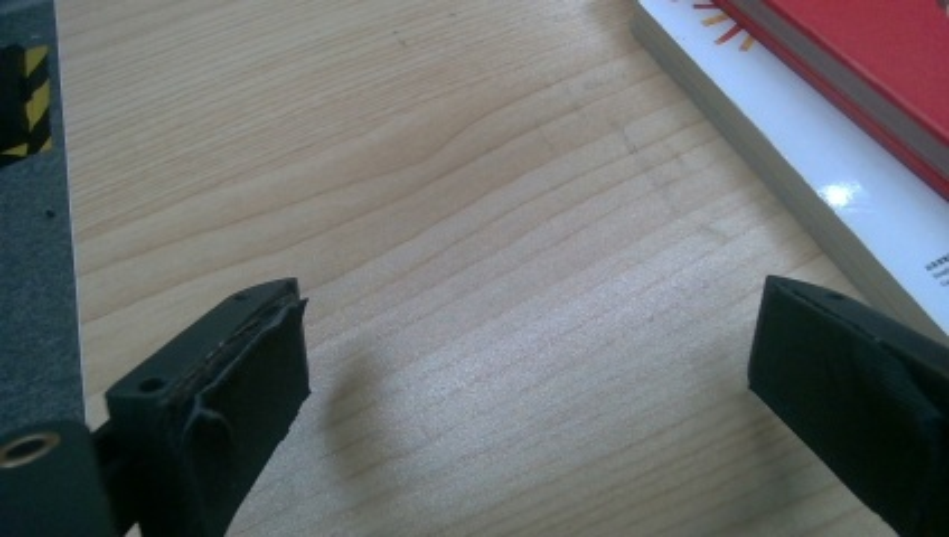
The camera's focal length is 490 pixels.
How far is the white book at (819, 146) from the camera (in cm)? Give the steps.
True span: about 2.3 cm
Edge pixels: (773, 187), (850, 119)
Apparent span = sqrt((850 - 773)^2 + (187 - 119)^2) = 103 px
Depth = focal length * true span / apparent span = 490 * 2.3 / 103 = 10.9 cm
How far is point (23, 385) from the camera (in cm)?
82.3
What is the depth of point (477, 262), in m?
0.120
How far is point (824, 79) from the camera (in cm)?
11.4
